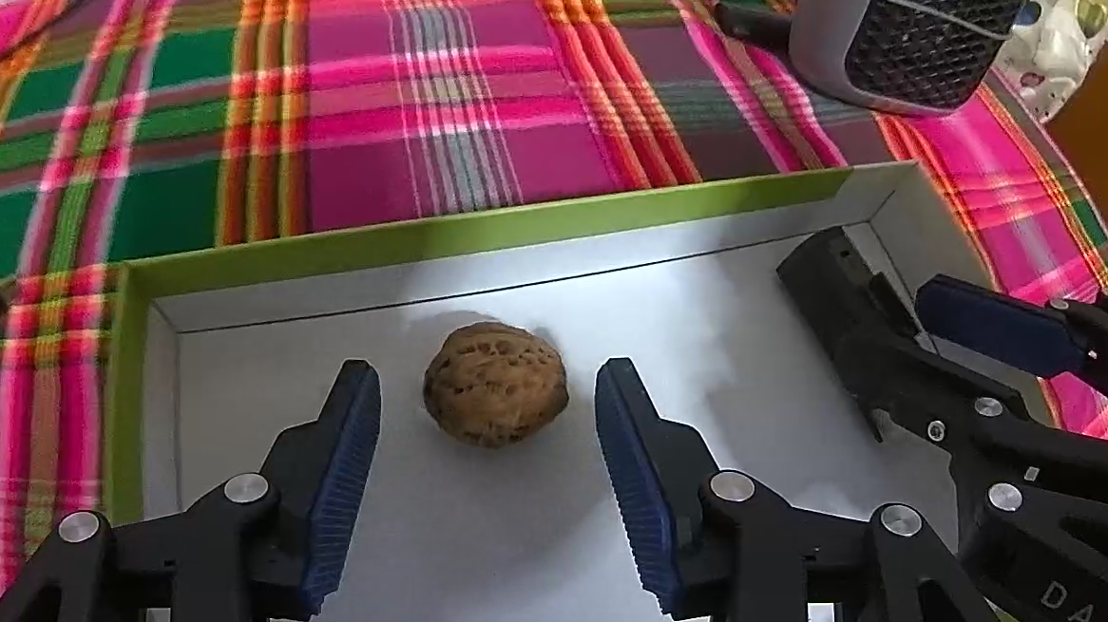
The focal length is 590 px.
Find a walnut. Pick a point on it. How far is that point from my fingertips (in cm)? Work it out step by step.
Where the fingertips would meet: pixel (484, 377), depth ≈ 13.1 cm
Walnut: pixel (494, 384), depth ≈ 11.9 cm
Ahead = object depth - fingertip depth = 11.9 - 13.1 = -1.2 cm
Right of the fingertips ≈ 0.2 cm
Down from the fingertips ≈ -0.2 cm
Total distance = √(ahead² + right² + down²) = √((-1.2)² + 0.2² + (-0.2)²) = 1.2 cm
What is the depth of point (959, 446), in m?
0.089
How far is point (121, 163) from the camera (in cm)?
17.4
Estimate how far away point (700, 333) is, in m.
0.156
